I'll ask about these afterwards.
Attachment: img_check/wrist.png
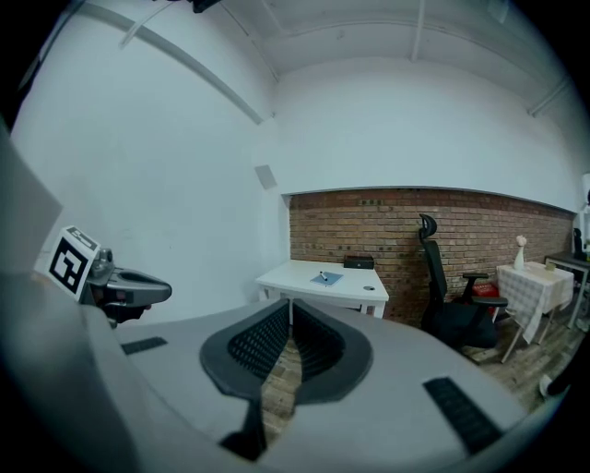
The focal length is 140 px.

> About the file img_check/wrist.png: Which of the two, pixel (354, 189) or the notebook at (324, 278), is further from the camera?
pixel (354, 189)
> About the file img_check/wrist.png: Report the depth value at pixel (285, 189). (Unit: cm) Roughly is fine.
128
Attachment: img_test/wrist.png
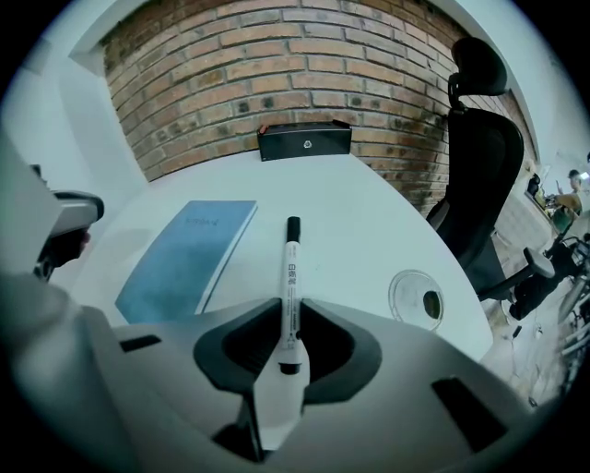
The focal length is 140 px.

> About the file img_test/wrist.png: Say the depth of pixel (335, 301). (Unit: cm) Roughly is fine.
11
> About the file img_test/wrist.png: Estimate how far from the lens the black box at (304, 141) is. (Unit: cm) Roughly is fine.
31
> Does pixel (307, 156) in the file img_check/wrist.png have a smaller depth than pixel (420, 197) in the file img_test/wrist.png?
no
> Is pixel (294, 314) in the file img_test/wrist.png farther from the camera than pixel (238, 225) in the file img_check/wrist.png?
no
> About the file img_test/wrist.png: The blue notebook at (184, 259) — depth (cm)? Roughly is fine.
15
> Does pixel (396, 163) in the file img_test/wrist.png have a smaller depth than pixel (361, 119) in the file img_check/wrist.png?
yes
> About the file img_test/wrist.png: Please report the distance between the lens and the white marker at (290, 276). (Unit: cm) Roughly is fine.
13
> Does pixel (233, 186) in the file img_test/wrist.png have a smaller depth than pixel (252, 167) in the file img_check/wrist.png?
yes
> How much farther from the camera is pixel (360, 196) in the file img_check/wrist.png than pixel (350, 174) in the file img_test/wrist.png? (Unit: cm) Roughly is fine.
92
